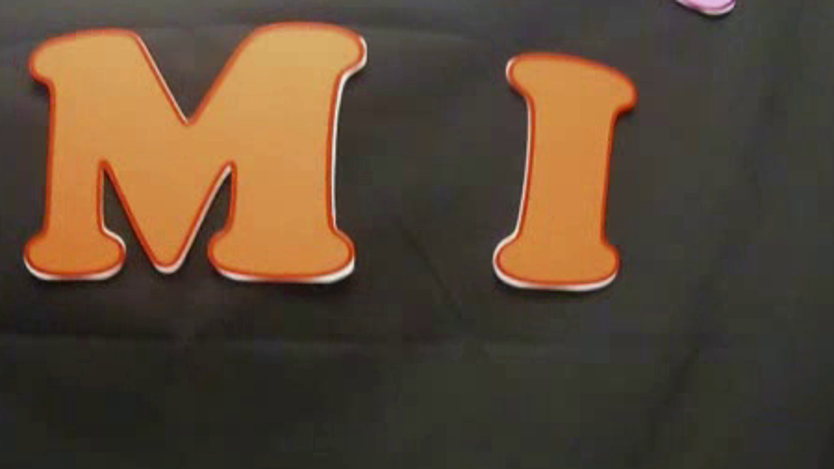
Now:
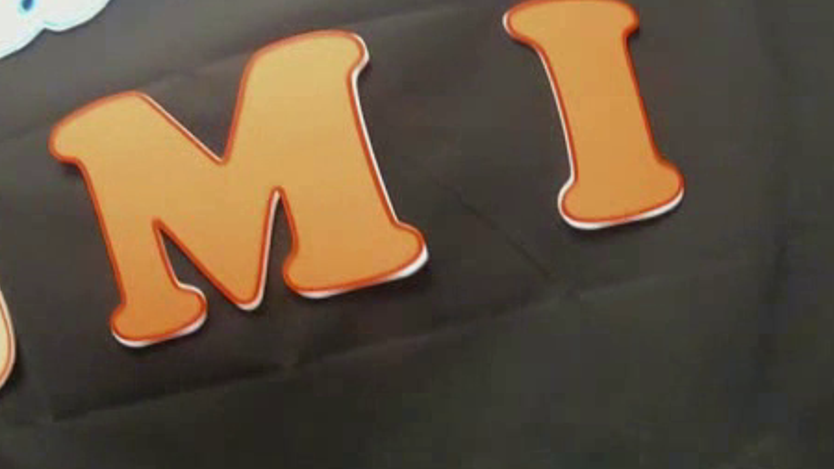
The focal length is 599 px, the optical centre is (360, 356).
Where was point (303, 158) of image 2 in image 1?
[266, 141]
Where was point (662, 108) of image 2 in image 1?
[624, 190]
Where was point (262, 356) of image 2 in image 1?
[161, 322]
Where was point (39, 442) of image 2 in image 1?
out of view
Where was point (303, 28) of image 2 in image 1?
[314, 17]
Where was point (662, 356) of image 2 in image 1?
[539, 414]
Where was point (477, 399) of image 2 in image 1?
[352, 412]
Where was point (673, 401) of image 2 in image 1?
[537, 457]
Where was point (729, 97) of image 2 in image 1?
[688, 194]
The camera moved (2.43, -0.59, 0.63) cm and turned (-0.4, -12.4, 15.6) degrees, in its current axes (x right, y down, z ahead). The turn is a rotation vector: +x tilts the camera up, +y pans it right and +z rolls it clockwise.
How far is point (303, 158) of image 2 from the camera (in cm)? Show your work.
Match in image 1: (266, 141)
Lens distortion: too large to triangulate
Depth ≈ 59.7 cm
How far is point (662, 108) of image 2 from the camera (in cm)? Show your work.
Match in image 1: (624, 190)
Lens distortion: too large to triangulate
Depth ≈ 56.7 cm
